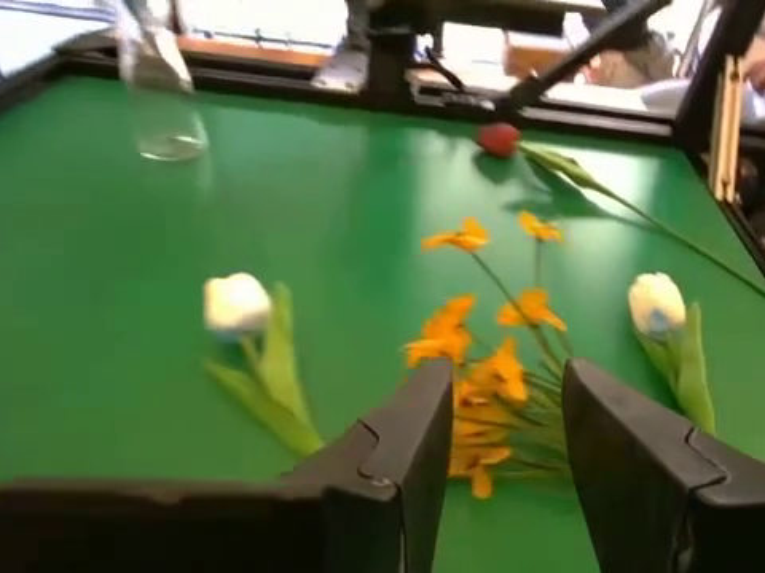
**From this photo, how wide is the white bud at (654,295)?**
About 4 centimetres

